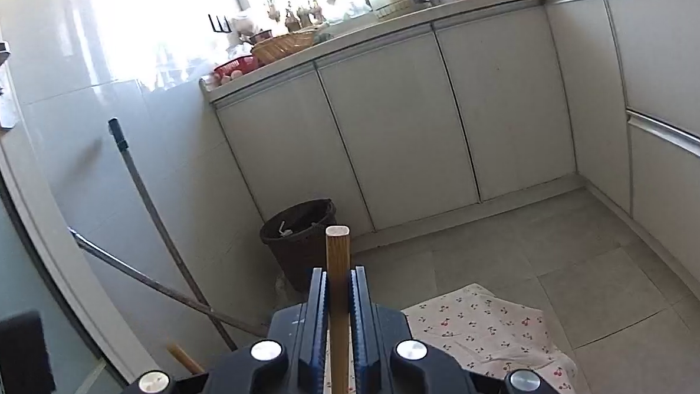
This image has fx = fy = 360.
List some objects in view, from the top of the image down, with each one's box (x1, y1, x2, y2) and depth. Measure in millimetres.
1. wicker basket: [252, 29, 314, 65], 1244 mm
2. red plastic basket: [213, 56, 261, 78], 1272 mm
3. black trash can: [259, 199, 336, 293], 1047 mm

